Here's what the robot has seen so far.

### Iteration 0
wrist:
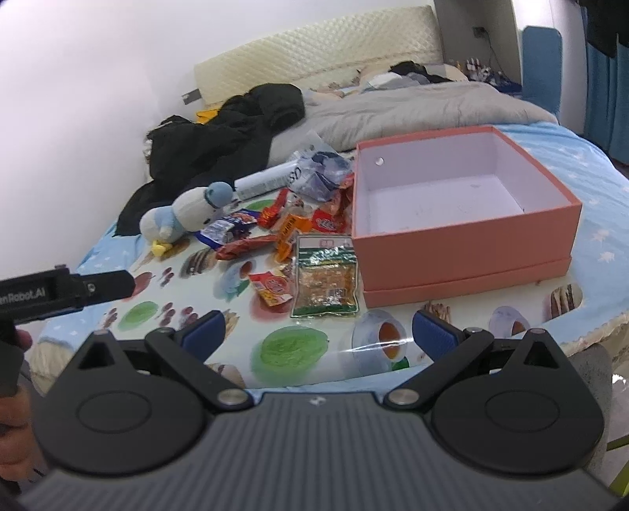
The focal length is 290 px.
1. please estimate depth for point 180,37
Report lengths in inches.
65.0

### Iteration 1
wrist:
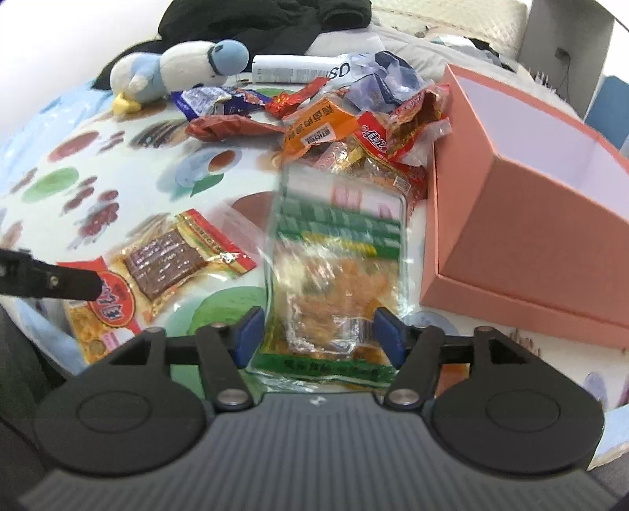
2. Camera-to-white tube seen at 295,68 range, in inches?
18.9

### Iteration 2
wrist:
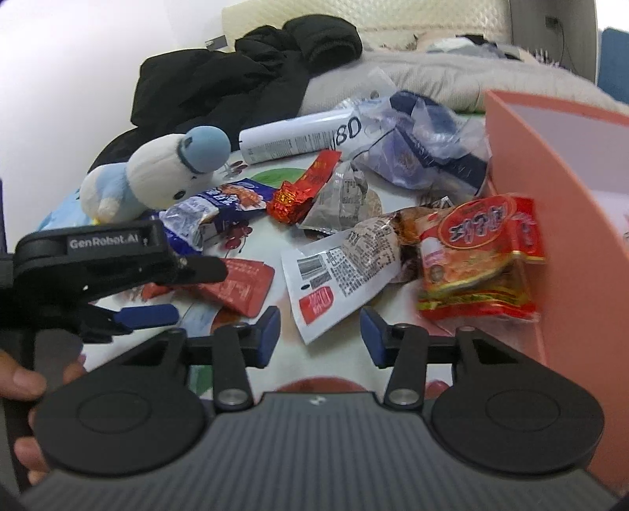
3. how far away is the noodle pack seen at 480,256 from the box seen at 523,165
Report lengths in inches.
3.1
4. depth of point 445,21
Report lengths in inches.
47.7
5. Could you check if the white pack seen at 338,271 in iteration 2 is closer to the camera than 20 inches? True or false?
true

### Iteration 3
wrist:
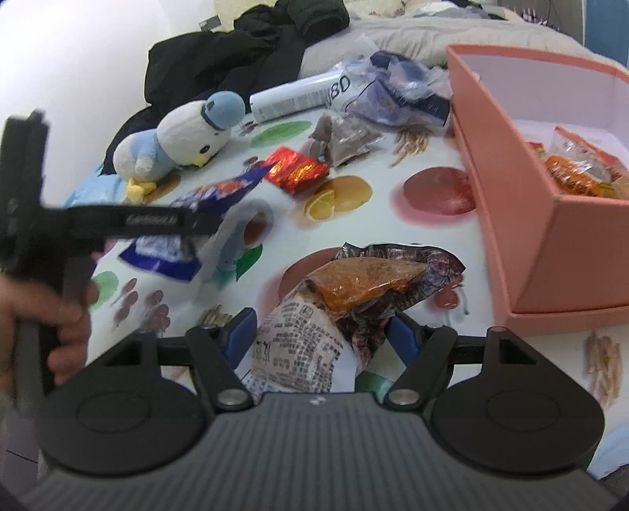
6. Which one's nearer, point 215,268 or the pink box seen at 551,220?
pink box seen at 551,220

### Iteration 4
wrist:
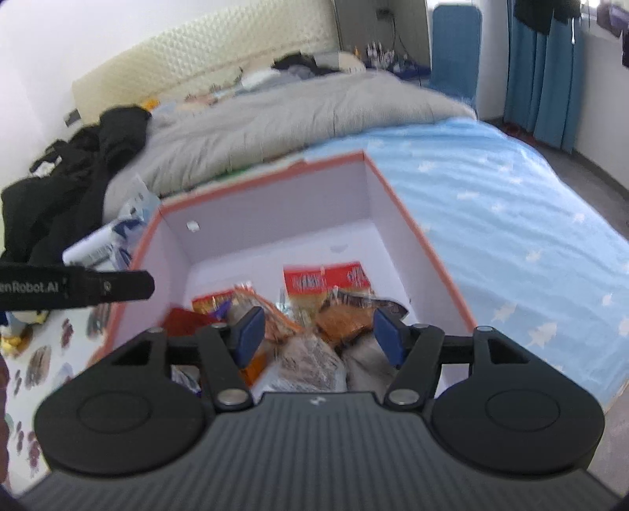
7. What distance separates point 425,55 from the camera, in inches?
54.4
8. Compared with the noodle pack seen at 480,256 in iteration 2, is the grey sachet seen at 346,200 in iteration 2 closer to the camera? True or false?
false
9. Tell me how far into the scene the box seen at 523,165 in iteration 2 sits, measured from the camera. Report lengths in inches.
6.5
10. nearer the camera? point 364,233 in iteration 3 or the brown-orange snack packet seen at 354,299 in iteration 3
brown-orange snack packet seen at 354,299 in iteration 3
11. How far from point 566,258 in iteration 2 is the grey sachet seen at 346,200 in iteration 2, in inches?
7.7
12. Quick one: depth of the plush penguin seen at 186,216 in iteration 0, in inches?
25.3
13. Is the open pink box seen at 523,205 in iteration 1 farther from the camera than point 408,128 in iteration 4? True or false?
false
